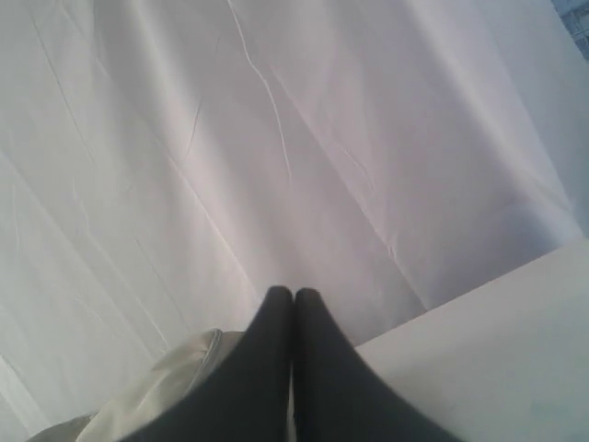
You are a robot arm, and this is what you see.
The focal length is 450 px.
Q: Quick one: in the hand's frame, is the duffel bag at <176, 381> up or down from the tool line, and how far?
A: down 0.222 m
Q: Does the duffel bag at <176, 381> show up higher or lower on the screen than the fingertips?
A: lower
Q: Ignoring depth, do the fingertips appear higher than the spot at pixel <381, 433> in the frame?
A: yes
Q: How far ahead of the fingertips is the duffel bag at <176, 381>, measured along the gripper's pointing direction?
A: 0.228 m
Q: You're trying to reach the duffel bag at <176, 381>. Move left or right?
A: left
